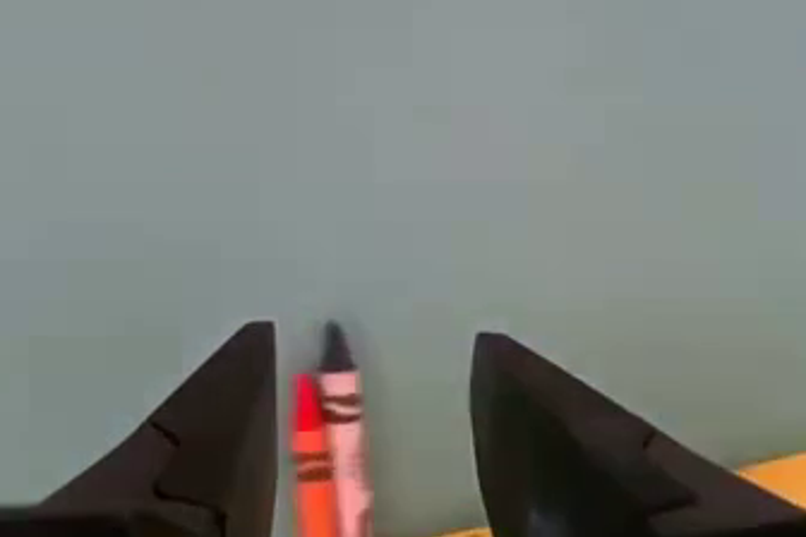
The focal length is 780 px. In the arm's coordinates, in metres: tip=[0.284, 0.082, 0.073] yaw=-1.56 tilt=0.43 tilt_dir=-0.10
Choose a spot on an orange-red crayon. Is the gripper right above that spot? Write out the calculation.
Orange-red crayon: pixel (310, 449)
Spot straight below the gripper: (336, 334)
Gap right in the picture: about -0.006 m
Gap up in the picture: about -0.026 m
Picture right, in the arm's axes = (cos(yaw), sin(yaw)) = (cos(-1.56), sin(-1.56)) = (0.011, -1.000)
Picture up, in the arm's axes = (-sin(yaw), cos(yaw)) = (1.000, 0.011)
Move = gap right * picture right + gap up * picture up = -0.006 * (0.011, -1.000) + (-0.026) * (1.000, 0.011) = (-0.026, 0.006) m
Target = tip + move = (0.284, 0.082) + (-0.026, 0.006) = (0.258, 0.088) m
Distance to move = sqrt((-0.026)^2 + 0.006^2) = 0.027 m
Lined up (within 0.02 m)? 0.027 >= 0.02, so no
